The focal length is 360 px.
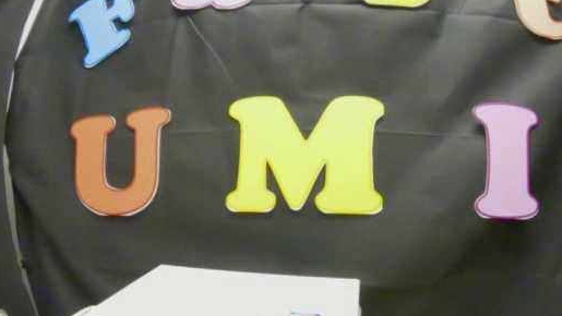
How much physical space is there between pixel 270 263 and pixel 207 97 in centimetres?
48.9

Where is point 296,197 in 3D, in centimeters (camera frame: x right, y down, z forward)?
(3.5, 10.4, 80.4)

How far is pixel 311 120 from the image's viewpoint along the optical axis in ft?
2.695

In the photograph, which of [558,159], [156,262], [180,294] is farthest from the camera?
[156,262]

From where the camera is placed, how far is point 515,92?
0.705m

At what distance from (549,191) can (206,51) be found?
92.7 centimetres

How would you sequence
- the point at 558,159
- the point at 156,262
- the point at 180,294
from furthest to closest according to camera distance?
1. the point at 156,262
2. the point at 558,159
3. the point at 180,294

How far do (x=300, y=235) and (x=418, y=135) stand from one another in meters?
0.382

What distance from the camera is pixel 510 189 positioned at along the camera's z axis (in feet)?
2.238

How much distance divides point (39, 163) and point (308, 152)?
835 millimetres

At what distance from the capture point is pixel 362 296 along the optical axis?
2.438 ft

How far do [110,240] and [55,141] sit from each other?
0.405m

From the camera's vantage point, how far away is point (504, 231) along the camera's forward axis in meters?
0.678

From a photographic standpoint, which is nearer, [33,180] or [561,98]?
[561,98]

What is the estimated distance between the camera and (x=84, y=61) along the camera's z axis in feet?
3.064

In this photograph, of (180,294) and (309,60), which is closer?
(180,294)

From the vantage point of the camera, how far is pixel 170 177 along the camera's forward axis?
85.5 cm

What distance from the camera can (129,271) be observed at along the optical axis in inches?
33.93

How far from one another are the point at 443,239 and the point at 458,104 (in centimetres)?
36.5

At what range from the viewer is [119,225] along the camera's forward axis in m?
0.875

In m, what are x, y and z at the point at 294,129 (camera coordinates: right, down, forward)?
(0.029, -0.078, 0.821)

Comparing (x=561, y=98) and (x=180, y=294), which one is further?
(x=561, y=98)

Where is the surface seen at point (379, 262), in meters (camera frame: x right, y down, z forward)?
(0.226, 0.265, 0.743)
